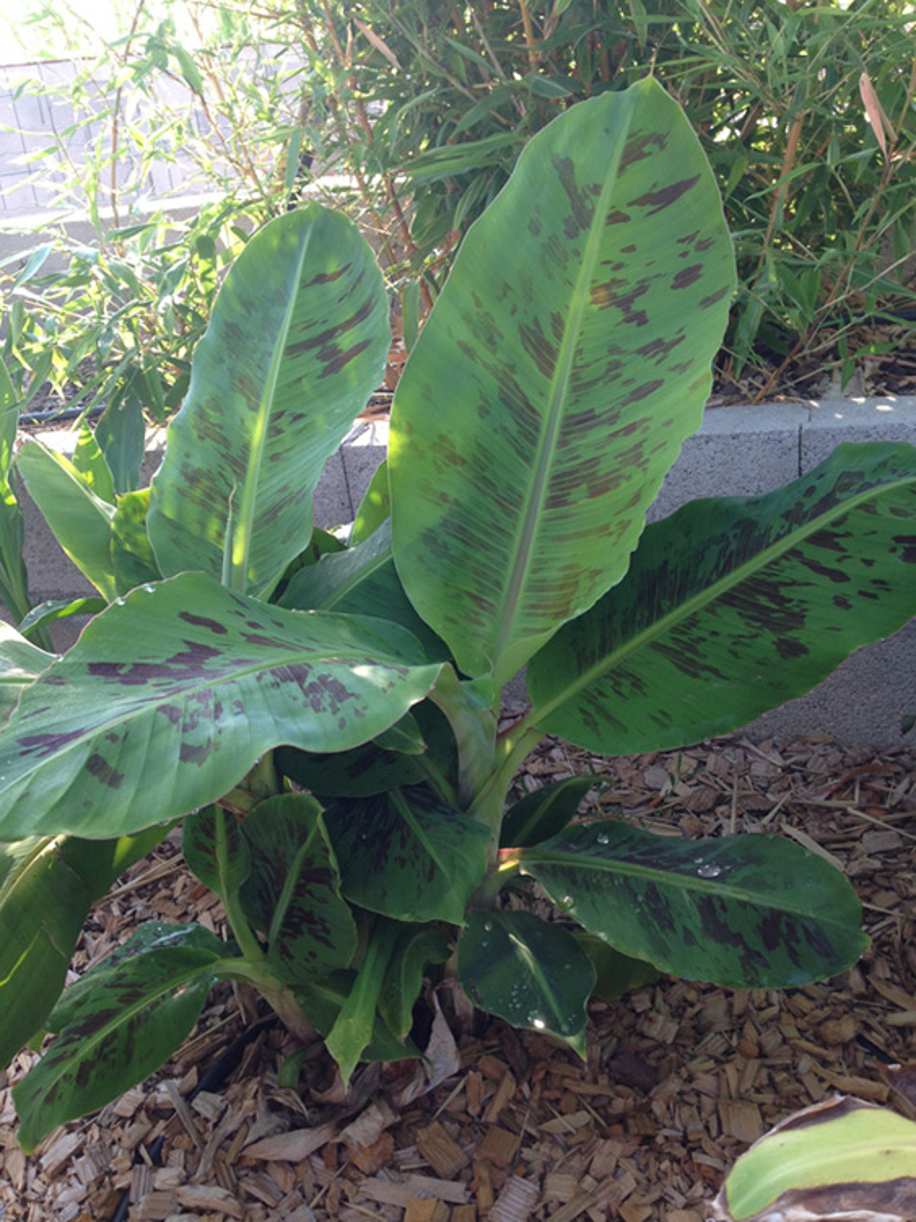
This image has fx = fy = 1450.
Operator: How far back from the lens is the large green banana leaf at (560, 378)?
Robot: 989 millimeters, roughly.
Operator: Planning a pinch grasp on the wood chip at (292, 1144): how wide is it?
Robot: It measures about 23 millimeters.
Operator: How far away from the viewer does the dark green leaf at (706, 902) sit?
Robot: The camera is 1063 millimeters from the dark green leaf at (706, 902).
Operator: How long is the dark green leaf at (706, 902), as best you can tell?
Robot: I'd guess 258 millimeters.
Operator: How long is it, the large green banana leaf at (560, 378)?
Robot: Probably 413 millimeters.
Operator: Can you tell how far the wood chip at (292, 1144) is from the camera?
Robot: 1147 millimeters.
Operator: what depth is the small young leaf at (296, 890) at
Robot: That's 1043 millimeters.
